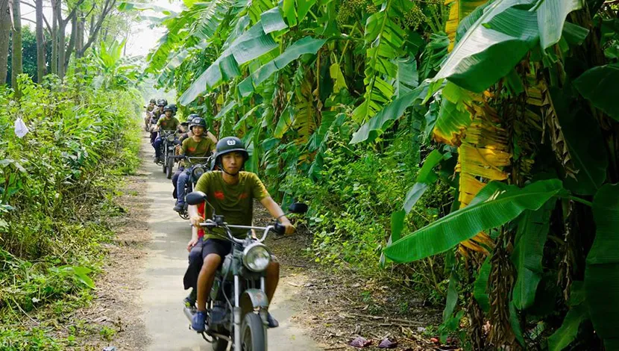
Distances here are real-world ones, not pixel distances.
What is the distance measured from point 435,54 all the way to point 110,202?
7.92 metres

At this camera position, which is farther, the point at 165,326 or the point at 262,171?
the point at 262,171

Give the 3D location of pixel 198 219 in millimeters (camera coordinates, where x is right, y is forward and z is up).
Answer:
(-882, 5445, -348)

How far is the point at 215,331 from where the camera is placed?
5.59m

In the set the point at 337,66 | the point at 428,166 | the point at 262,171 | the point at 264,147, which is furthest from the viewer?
the point at 262,171

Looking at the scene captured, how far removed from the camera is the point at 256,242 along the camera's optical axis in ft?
16.7

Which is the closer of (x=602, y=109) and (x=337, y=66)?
(x=602, y=109)

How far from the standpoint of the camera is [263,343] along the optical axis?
15.6 feet

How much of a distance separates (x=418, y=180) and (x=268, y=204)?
147cm

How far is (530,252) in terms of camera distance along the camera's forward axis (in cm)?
409

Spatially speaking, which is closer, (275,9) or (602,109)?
(602,109)

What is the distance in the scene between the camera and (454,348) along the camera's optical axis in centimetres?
589

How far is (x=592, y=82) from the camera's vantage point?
12.1 feet

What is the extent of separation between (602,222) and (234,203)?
3145mm

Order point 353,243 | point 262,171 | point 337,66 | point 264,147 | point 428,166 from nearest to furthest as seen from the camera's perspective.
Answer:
1. point 428,166
2. point 353,243
3. point 337,66
4. point 264,147
5. point 262,171

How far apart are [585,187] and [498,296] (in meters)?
0.85

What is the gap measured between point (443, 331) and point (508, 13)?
319cm

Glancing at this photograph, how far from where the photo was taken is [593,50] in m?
4.23

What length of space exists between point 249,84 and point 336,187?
153cm

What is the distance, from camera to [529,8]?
10.1 feet

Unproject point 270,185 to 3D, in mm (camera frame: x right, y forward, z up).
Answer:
(-675, 11781, -174)

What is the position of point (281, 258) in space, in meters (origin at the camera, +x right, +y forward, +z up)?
(-0.39, 9.62, -1.17)

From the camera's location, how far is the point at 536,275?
4.09 m
